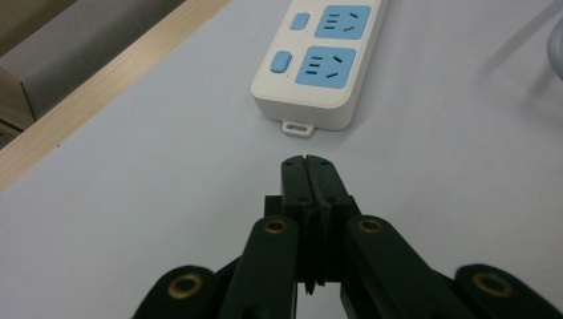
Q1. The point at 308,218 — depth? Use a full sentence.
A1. From the lens, the point at 308,218 is about 3.2 inches away.

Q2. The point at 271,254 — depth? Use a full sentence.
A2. From the lens, the point at 271,254 is about 2.5 inches away.

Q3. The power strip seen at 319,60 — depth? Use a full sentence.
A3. From the lens, the power strip seen at 319,60 is about 7.7 inches away.

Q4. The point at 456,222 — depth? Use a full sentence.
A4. From the lens, the point at 456,222 is about 6.3 inches away.

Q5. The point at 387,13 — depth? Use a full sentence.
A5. From the lens, the point at 387,13 is about 9.4 inches away.

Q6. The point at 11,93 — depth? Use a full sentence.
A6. From the lens, the point at 11,93 is about 58.7 inches away.

